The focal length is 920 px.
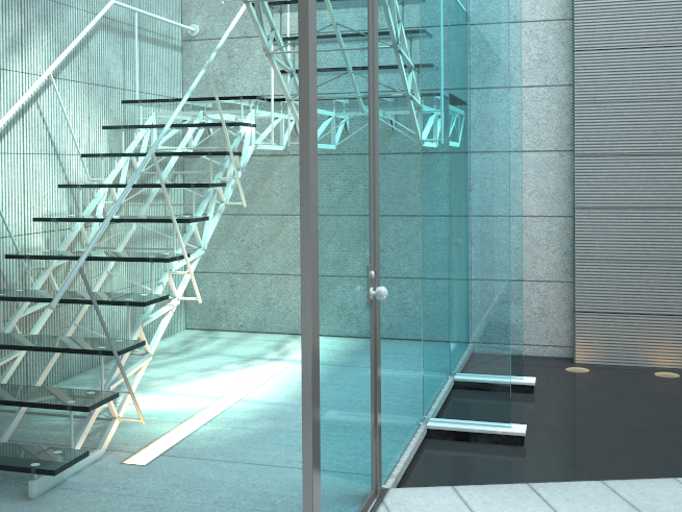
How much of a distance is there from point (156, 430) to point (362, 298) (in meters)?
1.47

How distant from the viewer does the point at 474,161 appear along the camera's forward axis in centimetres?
402

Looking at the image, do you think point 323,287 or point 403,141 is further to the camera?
point 403,141

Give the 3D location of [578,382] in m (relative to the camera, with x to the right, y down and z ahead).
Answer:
(1.29, 0.68, 5.22)

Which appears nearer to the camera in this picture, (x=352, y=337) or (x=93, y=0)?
(x=352, y=337)

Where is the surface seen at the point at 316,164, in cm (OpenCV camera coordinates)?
(-6, -24, 239)

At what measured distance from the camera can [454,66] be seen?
4.01 metres

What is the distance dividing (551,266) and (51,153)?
3.09 metres

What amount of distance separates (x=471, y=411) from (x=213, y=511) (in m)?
1.44

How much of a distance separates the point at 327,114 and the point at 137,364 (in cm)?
182

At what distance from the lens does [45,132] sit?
4.66 metres

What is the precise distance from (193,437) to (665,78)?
3.42 m

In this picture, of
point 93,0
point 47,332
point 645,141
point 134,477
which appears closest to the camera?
point 134,477

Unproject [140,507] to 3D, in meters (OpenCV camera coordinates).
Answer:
(-0.67, 0.84, 3.12)

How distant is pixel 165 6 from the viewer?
19.7 feet

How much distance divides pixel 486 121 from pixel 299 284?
255 cm

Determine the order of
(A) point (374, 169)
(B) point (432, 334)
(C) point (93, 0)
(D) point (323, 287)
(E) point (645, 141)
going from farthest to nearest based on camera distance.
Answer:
(E) point (645, 141), (C) point (93, 0), (B) point (432, 334), (A) point (374, 169), (D) point (323, 287)

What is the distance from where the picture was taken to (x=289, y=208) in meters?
6.21

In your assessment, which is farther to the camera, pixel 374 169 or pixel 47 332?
pixel 47 332

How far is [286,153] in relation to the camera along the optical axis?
6181mm

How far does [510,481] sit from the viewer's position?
142 inches

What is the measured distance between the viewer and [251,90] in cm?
620

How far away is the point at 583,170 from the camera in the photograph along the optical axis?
5.57 m
